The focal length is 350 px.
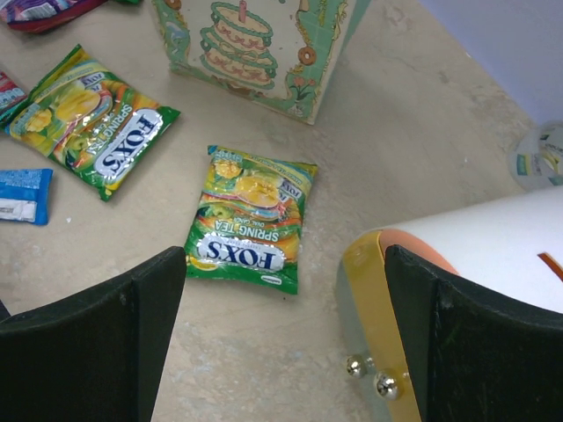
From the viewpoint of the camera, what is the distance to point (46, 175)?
38.7 cm

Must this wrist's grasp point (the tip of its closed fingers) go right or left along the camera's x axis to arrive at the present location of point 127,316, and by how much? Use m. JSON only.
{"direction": "left", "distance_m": 0.044}

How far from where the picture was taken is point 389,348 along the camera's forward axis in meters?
0.269

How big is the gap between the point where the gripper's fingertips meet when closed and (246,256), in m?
0.242

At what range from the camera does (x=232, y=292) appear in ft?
1.293

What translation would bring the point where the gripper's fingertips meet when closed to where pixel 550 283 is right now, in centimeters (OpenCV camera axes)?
(14.4, 2.1, 3.6)

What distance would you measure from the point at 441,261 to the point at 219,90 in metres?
0.372

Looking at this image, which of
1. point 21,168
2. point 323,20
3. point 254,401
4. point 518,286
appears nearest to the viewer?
point 518,286

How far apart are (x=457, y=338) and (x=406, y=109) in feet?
1.533

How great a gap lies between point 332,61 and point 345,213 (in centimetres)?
18.1

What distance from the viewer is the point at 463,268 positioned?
189 mm

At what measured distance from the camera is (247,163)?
0.399 meters

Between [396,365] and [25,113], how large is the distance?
462 mm

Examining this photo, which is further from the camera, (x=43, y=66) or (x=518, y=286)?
(x=43, y=66)

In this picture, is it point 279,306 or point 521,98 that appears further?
point 521,98

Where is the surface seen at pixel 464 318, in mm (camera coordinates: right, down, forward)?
(43, 25, 83)

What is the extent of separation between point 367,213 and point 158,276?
35.8 cm

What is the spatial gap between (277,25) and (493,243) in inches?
10.56

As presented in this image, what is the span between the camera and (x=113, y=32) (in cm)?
45.8

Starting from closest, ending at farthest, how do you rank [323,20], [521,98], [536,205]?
1. [536,205]
2. [323,20]
3. [521,98]

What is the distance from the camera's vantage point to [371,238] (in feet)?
0.855

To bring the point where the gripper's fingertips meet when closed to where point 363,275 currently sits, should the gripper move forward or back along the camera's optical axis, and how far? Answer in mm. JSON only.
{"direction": "forward", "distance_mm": 133}

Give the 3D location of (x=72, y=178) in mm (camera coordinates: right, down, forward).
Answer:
(-252, -44, 401)

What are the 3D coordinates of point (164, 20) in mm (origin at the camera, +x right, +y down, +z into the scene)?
(-134, -214, 374)

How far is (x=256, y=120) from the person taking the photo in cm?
45.5

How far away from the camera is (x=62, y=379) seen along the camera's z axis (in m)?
0.068
